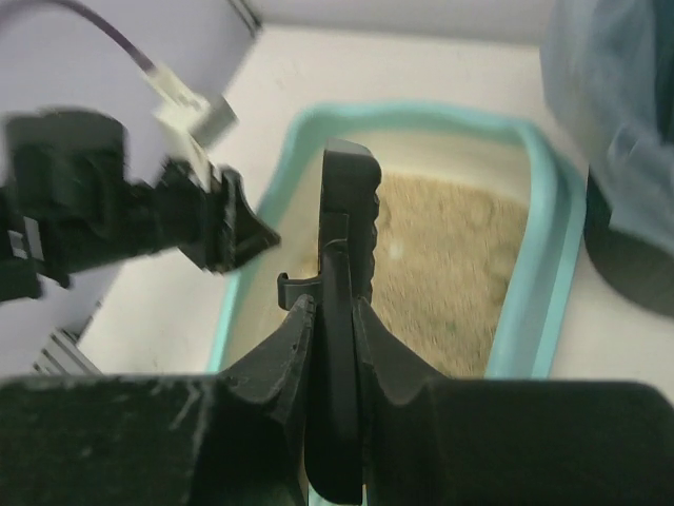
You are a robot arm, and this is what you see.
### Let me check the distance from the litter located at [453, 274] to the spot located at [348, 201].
32.8 cm

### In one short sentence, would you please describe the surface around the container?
It is a plain, pale, off-white surface.

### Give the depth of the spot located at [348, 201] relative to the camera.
17.9 cm

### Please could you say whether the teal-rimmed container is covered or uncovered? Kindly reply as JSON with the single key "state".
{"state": "uncovered"}

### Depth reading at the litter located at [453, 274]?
47.7 cm

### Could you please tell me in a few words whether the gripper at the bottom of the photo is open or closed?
Closed, or nearly so

